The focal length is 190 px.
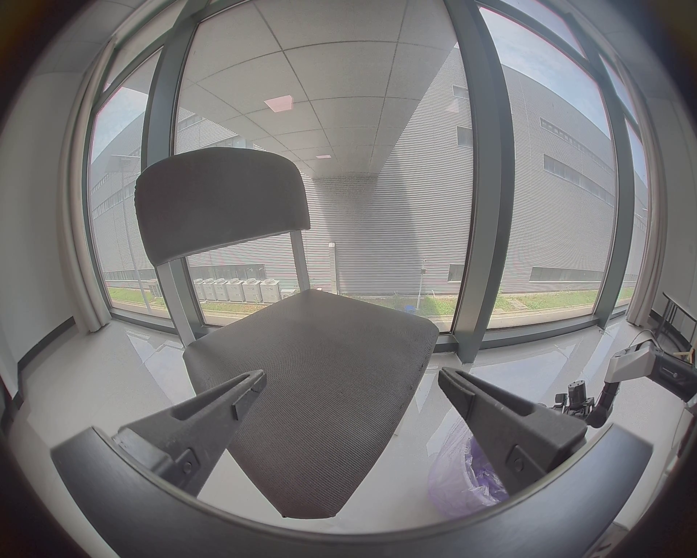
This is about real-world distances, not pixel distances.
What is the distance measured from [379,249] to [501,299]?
0.69 m

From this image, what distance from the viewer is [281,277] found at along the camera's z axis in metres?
0.79

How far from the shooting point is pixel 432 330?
333 mm

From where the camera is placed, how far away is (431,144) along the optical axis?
582 millimetres

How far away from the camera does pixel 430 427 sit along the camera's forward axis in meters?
0.50

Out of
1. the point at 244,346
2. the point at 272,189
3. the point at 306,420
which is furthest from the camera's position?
the point at 272,189

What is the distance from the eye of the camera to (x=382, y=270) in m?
0.77

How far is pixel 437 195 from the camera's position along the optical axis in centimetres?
65.1

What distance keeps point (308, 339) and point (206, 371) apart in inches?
7.06

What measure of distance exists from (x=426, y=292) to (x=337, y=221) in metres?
0.49

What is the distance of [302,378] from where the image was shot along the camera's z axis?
235 mm

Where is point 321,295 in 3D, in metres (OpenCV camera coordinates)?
(-0.071, 0.041, 0.472)

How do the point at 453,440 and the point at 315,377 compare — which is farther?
the point at 453,440

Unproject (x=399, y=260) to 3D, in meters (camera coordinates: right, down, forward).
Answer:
(0.205, -0.079, 0.751)

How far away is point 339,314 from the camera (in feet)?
1.27

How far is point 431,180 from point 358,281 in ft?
1.65

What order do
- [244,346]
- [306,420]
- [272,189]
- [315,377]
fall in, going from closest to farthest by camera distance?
[306,420] → [315,377] → [244,346] → [272,189]

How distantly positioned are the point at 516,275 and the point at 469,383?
102.2 cm

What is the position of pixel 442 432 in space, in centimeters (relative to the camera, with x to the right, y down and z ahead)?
(30.7, 50.2, 47.0)

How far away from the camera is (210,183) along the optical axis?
0.913 feet

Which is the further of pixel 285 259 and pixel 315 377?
pixel 285 259

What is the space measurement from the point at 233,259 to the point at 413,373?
841 mm
